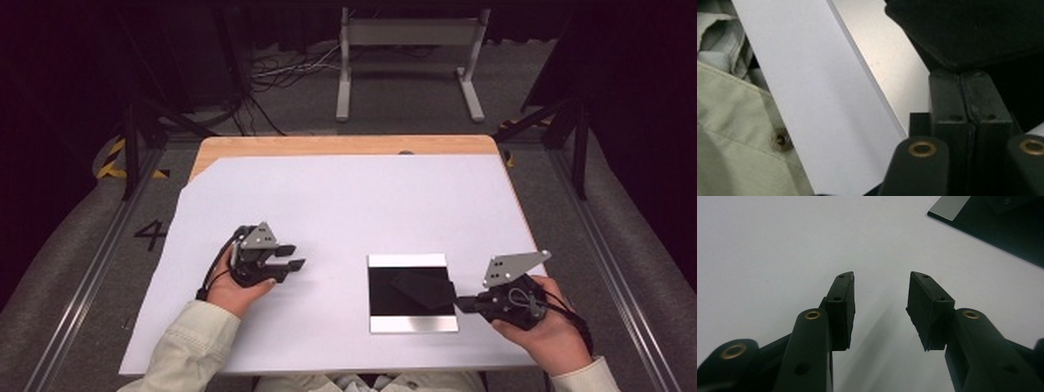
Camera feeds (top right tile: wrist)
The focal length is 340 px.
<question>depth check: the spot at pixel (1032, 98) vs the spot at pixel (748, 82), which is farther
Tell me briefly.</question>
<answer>The spot at pixel (748, 82) is farther.</answer>
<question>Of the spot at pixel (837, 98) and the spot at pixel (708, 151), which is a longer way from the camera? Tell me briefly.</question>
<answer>I think the spot at pixel (708, 151).</answer>
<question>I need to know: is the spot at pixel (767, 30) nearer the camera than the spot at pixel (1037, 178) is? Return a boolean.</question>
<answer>False</answer>
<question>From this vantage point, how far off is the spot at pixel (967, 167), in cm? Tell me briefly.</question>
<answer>7.7cm or so.</answer>
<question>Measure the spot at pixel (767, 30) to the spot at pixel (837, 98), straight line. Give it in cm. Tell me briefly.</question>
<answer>Estimated: 6.9cm.</answer>
